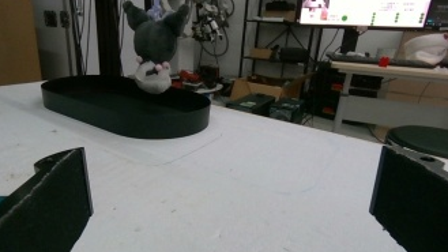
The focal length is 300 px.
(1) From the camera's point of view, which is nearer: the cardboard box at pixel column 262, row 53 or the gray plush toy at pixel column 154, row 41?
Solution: the gray plush toy
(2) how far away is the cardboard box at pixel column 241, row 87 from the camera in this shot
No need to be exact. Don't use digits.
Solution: two hundred seventy centimetres
